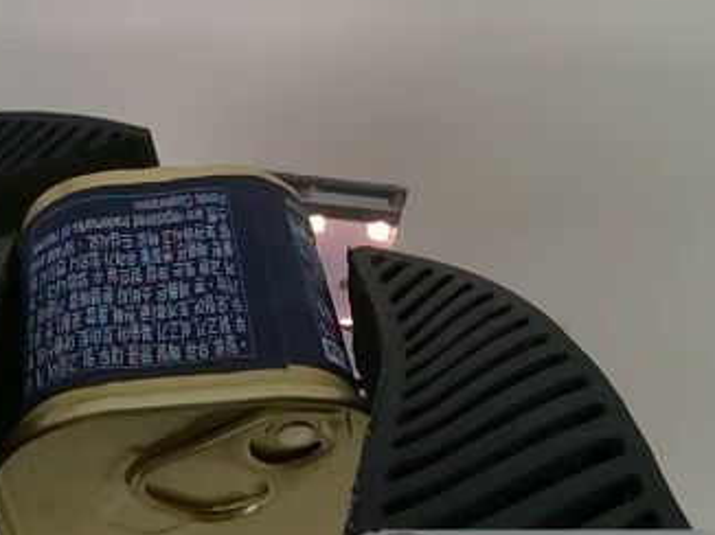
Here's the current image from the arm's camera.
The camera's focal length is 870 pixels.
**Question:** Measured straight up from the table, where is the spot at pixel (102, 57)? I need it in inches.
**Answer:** It's 0.0 inches up.

